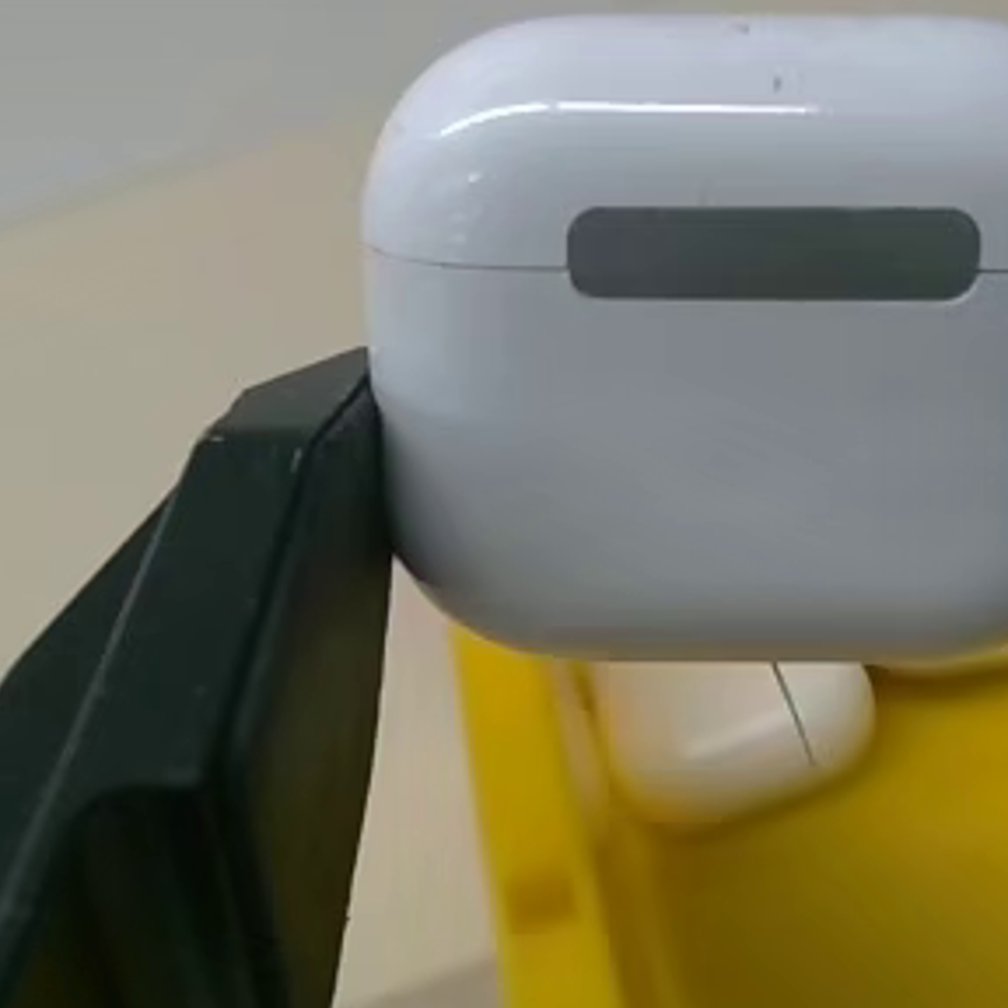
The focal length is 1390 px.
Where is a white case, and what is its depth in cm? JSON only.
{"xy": [761, 309], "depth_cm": 8.2}
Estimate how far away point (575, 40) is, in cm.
8.3
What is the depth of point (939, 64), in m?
0.08
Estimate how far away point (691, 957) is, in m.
0.20
